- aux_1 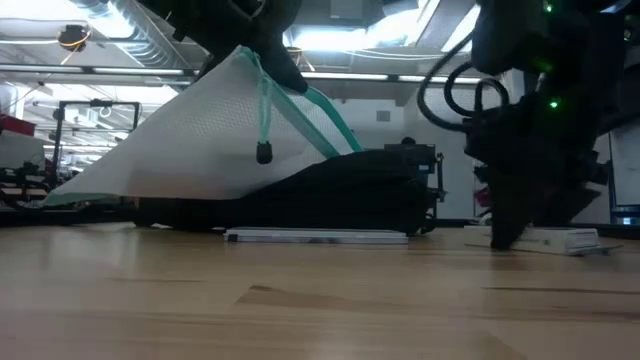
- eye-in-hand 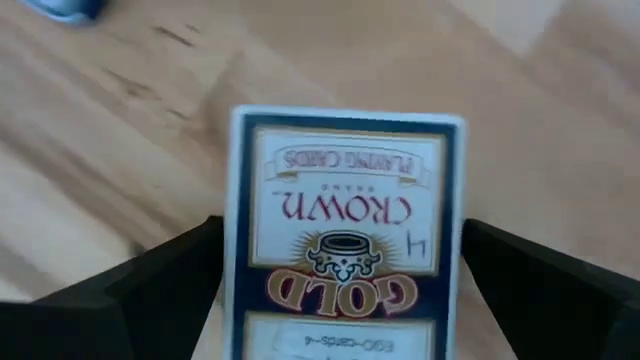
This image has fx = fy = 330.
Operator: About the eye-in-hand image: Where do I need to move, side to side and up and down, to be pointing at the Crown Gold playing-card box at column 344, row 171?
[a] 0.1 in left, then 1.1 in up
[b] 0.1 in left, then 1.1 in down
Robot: a
